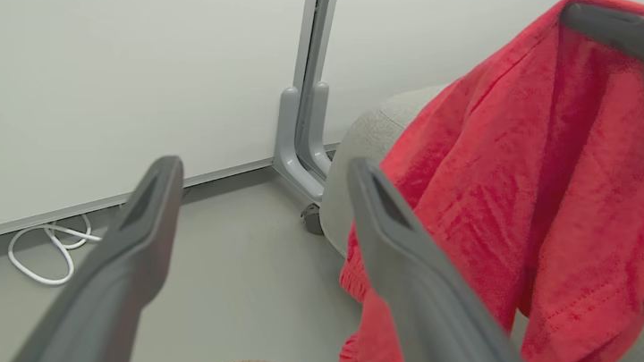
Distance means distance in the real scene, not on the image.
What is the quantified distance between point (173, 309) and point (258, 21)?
0.500 m

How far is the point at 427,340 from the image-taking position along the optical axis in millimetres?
65

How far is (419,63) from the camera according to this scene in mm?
1055

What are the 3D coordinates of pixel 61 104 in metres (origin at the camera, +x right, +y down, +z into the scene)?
(-0.390, -0.114, 0.608)

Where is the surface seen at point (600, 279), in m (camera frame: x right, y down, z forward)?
(0.113, 0.040, 0.190)

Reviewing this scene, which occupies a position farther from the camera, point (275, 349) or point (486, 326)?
point (275, 349)

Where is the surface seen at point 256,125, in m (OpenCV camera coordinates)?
(-0.131, -0.112, 0.863)

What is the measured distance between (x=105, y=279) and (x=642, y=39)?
208 mm

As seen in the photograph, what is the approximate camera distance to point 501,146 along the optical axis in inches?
8.08

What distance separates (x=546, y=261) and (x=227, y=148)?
0.714 meters

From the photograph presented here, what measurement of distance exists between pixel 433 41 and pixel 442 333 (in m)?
1.072

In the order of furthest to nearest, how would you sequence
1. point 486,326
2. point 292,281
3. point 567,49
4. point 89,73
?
1. point 292,281
2. point 89,73
3. point 567,49
4. point 486,326

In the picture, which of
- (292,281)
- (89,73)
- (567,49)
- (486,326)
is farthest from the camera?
(292,281)

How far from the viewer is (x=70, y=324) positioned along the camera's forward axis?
0.063 m

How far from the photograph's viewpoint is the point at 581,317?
0.190 metres

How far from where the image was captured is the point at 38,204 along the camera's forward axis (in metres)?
0.672

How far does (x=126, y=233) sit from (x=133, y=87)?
0.658m

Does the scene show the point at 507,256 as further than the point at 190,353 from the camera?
No

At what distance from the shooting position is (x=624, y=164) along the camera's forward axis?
0.187 meters

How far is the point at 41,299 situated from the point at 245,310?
0.317 m

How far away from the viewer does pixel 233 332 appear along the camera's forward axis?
26.39 inches

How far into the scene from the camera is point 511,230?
21.4 cm
